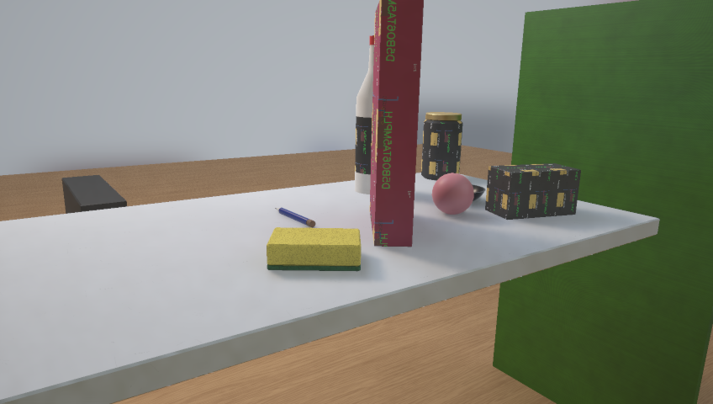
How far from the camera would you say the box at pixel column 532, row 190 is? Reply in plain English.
I'd say 0.854 meters.
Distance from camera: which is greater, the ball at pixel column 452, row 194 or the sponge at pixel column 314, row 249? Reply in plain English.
The farther one is the ball.
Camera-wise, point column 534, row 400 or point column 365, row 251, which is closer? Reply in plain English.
Point column 365, row 251, by the look of it.
